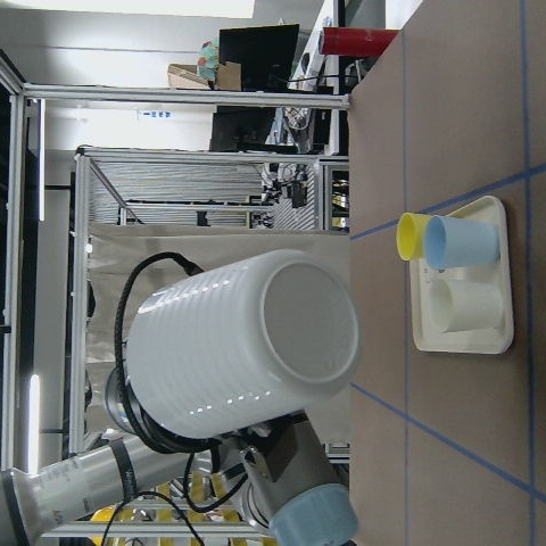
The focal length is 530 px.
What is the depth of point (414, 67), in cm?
102.7
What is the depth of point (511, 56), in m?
0.705
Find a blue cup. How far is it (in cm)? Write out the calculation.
Location: (456, 241)
Opposite edges: (461, 218), (461, 266)
Size in pixels = 266 − 218 = 48 px
True size ≈ 6.5 cm
Depth = focal length × true size / size in pixels = 530 × 6.5 / 48 = 71.8 cm
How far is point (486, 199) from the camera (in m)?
0.744
